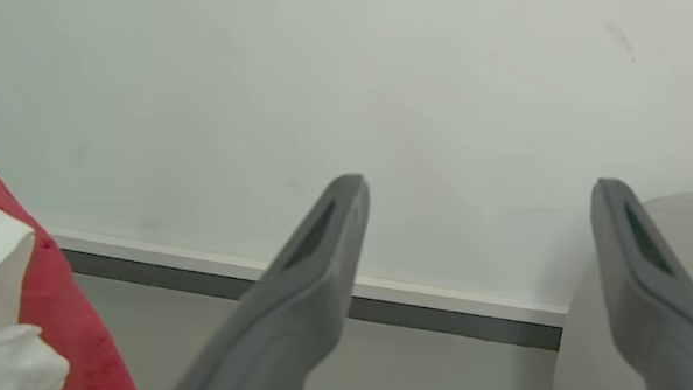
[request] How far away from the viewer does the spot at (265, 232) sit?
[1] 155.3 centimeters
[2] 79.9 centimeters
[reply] 2
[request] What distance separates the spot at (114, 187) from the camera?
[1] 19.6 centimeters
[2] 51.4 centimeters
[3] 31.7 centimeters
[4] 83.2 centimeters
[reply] 4
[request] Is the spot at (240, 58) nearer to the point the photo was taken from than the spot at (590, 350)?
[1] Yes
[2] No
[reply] 2
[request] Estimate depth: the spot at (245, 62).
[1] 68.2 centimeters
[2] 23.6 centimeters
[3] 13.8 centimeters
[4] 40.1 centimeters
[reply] 1
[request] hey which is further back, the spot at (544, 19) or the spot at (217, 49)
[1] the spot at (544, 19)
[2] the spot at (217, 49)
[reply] 2
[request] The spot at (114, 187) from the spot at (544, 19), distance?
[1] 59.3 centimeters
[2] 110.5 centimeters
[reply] 1
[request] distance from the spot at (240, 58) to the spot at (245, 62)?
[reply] 0.6 centimeters
